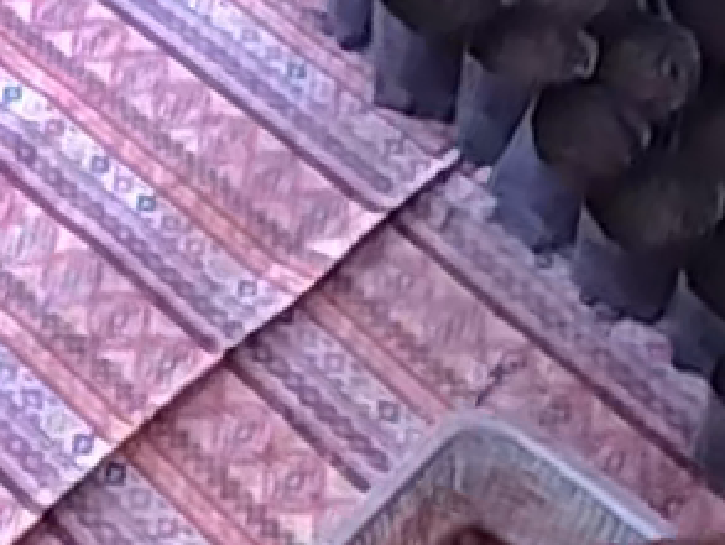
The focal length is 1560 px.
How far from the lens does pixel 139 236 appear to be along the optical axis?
0.863 m

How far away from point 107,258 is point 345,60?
196 mm

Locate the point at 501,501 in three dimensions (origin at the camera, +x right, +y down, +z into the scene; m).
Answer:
(0.067, 0.111, 0.759)

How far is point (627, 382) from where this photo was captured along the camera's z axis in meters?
0.830

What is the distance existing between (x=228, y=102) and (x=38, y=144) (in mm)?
113

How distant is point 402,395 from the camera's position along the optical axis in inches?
32.27

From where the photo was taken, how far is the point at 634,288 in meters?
0.813

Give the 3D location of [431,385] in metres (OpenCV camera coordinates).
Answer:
(0.036, 0.059, 0.824)

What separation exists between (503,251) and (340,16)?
17.0 cm

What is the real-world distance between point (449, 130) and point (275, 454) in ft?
0.750

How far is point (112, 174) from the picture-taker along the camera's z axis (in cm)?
88.5

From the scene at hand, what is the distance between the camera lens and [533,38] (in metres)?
0.854

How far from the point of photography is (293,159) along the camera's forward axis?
892 millimetres

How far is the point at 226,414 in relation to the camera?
806 millimetres

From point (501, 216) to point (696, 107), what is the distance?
0.119 meters

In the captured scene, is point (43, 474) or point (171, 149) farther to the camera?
point (171, 149)

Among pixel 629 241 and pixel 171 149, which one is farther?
pixel 171 149

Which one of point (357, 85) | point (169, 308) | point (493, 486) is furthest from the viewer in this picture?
point (357, 85)

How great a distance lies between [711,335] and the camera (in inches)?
30.44

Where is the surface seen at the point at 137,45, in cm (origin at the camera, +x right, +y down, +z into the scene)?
(-13.5, -13.6, 93.8)

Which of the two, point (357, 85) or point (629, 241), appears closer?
point (629, 241)

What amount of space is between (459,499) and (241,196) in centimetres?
22.6

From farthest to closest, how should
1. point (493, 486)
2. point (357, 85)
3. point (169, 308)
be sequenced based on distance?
point (357, 85) → point (169, 308) → point (493, 486)
